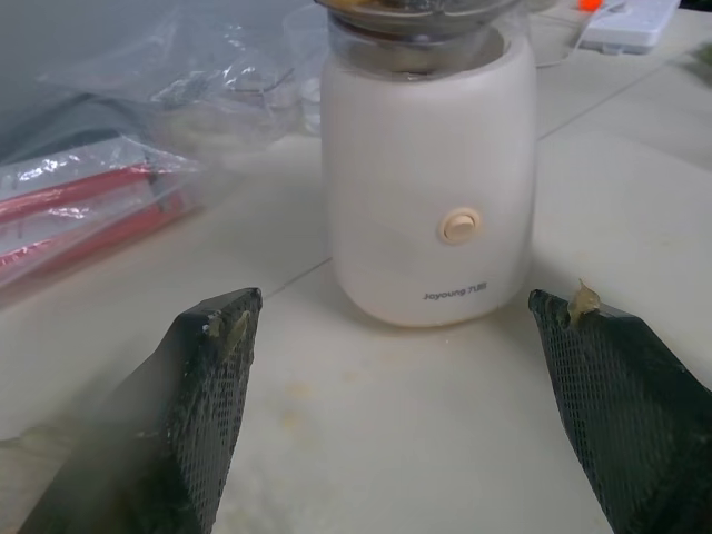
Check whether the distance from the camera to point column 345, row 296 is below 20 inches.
yes
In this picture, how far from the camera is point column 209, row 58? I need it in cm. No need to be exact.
It's roughly 51 centimeters from the lens.
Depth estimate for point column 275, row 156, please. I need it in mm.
I'd say 461 millimeters.
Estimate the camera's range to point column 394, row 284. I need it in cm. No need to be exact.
It's roughly 27 centimeters from the lens.
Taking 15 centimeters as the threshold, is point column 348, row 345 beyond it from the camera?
yes
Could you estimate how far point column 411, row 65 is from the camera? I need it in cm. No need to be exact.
It's 20 centimeters away.
